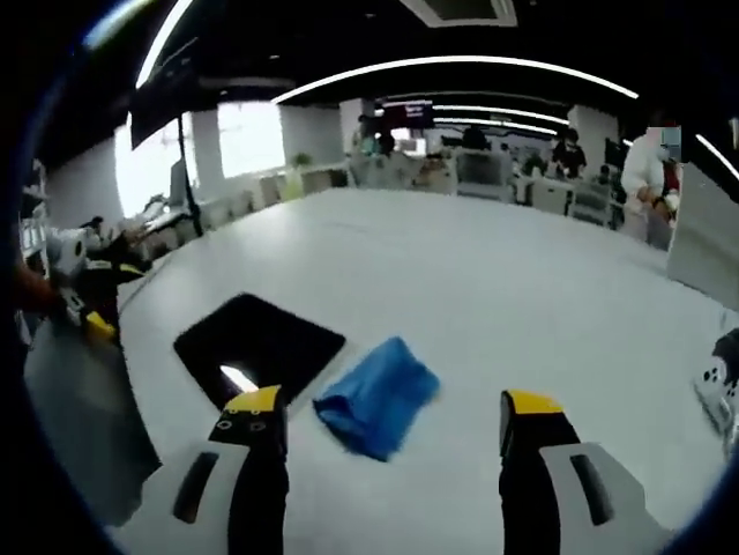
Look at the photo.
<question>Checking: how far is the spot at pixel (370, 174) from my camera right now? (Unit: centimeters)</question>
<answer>202.8 cm</answer>
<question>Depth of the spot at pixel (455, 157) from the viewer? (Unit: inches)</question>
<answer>68.5 in</answer>
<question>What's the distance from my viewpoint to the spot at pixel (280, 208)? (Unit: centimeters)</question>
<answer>94.8 cm</answer>
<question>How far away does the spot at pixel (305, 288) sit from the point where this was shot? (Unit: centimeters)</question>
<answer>37.5 cm</answer>
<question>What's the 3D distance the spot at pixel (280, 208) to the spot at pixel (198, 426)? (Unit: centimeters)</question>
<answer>95.6 cm</answer>
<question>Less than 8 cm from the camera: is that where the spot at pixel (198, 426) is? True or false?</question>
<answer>false</answer>
